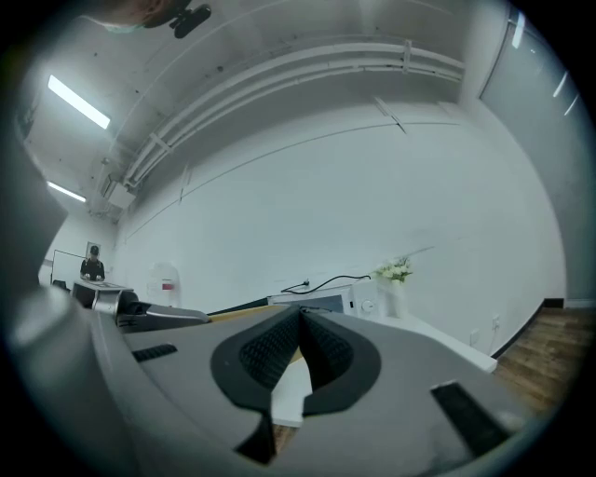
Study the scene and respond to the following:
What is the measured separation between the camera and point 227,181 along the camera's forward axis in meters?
1.318

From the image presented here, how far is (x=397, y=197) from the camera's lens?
84.6 cm

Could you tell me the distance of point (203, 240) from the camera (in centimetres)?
120.5

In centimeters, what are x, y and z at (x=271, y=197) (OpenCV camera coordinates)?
(-22.3, -31.1, 111.0)

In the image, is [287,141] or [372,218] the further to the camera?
[287,141]

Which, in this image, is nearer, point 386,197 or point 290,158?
point 386,197

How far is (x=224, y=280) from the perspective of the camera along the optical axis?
1034 millimetres

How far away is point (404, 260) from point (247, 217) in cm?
115.2

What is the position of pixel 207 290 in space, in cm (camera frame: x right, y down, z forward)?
(-80.2, 48.1, 106.0)

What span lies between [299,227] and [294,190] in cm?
31.2

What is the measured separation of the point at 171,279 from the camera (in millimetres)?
1150

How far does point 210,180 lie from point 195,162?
2.403 feet

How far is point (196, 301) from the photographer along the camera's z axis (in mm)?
1064

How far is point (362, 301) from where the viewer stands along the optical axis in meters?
0.461

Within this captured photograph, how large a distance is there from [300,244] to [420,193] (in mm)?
947

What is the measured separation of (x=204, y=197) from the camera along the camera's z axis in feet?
4.472

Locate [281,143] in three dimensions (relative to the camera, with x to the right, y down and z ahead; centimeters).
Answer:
(-17.2, -91.1, 125.6)

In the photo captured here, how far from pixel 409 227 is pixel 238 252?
1.240 m

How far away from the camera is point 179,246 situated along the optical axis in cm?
130.0

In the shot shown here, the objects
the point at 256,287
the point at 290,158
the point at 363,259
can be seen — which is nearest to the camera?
the point at 363,259

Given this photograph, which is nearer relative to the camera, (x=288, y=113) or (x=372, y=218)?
(x=372, y=218)

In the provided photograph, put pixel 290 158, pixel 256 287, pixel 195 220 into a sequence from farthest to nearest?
pixel 195 220, pixel 290 158, pixel 256 287

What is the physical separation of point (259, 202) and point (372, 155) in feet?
3.324
